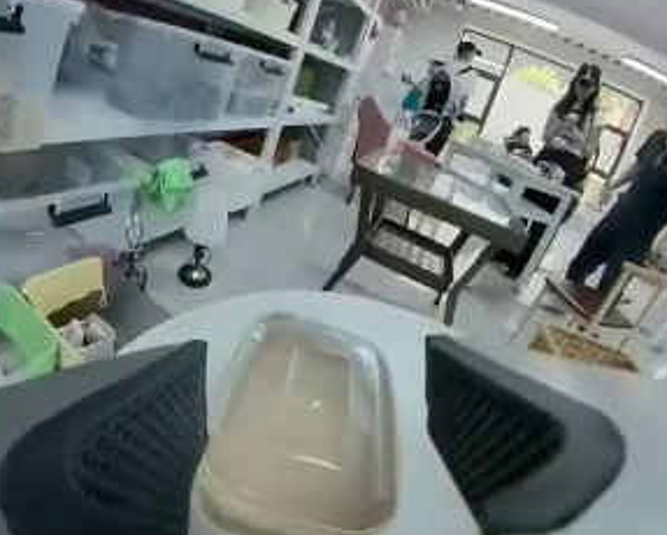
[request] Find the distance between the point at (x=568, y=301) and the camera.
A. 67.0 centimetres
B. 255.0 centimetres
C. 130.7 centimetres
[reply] C
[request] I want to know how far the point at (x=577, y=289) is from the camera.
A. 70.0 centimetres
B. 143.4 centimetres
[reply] B
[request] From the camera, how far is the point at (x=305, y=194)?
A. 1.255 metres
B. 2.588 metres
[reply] B
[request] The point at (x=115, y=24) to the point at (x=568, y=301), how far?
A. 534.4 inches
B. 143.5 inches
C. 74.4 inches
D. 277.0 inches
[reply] C
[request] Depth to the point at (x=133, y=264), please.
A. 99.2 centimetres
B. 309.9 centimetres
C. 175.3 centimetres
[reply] A
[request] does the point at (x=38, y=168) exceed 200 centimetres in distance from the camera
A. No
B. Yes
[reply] A
